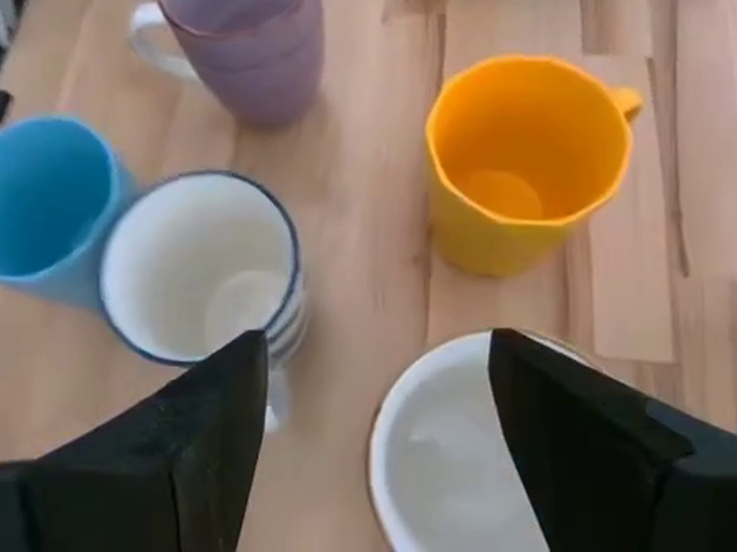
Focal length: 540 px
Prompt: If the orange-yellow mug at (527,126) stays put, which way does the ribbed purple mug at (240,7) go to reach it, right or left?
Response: right

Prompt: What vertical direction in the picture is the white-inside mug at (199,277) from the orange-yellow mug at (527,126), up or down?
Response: down

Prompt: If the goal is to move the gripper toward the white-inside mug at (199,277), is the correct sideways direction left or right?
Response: left

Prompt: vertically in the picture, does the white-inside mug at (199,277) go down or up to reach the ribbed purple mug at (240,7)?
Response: up

